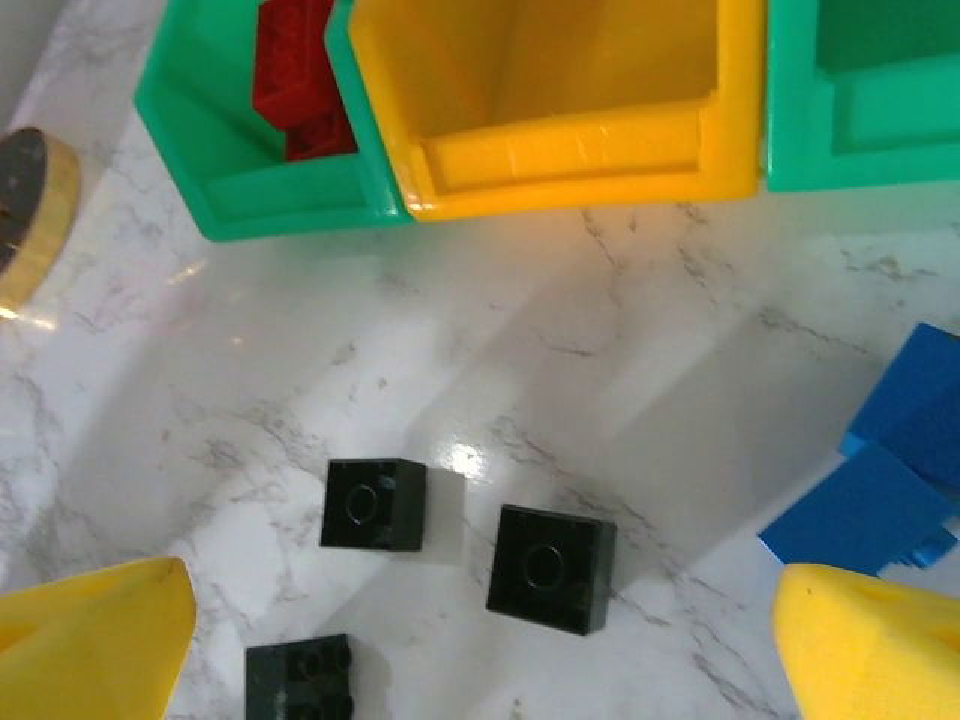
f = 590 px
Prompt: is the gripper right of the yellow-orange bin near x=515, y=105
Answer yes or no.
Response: no

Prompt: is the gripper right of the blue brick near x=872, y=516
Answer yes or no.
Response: no

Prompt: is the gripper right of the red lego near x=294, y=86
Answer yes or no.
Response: yes

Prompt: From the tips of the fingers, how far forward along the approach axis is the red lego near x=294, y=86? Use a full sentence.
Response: The forward offset of the red lego near x=294, y=86 from the gripper's fingertips along the approach axis is 20.8 cm.

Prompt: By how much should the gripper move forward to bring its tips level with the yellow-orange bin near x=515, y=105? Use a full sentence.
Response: In the pointing direction, the distance still to close between the jaws and the yellow-orange bin near x=515, y=105 is 19.9 cm.

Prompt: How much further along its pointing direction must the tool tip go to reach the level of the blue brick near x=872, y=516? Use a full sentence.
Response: Moving straight along its axis, the tool tip reaches the level of the blue brick near x=872, y=516 after 2.6 cm.

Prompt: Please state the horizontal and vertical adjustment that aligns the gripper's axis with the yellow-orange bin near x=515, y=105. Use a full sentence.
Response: The alignment correction needed for the yellow-orange bin near x=515, y=105 in the gripper's own frame is 1.2 cm to the right and 6.8 cm up.

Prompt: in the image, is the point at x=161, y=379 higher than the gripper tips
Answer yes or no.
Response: Yes.

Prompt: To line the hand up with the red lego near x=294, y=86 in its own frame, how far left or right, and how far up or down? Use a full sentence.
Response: The sideways and vertical offset from the gripper's axis to the red lego near x=294, y=86 is 8.2 cm to the left and 7.6 cm up.

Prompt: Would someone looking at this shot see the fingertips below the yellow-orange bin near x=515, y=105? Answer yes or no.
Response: Yes.

